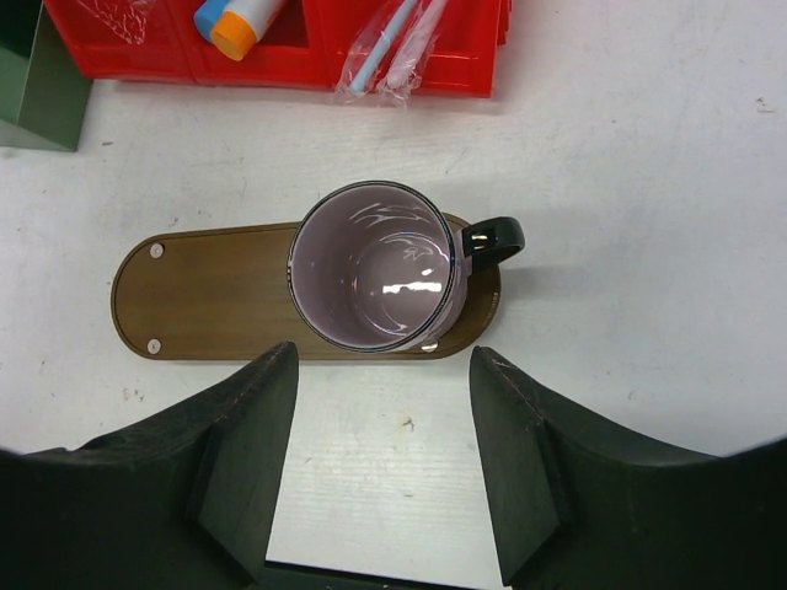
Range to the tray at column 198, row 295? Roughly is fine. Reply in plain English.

It's about 37 centimeters away.

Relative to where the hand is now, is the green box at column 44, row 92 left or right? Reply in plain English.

From what I can see, left.

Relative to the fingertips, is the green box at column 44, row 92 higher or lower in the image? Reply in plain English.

In the image, the green box at column 44, row 92 appears higher than the fingertips.

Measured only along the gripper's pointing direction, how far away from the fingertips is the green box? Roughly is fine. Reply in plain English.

Approx. 32 centimeters.

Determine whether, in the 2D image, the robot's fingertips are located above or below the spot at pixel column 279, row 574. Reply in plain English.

In the 2D image, the robot's fingertips are above the spot at pixel column 279, row 574.

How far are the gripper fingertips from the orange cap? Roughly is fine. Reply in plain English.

Roughly 29 centimeters.

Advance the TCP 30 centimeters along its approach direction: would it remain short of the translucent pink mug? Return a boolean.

False

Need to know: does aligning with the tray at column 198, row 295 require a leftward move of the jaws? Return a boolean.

True

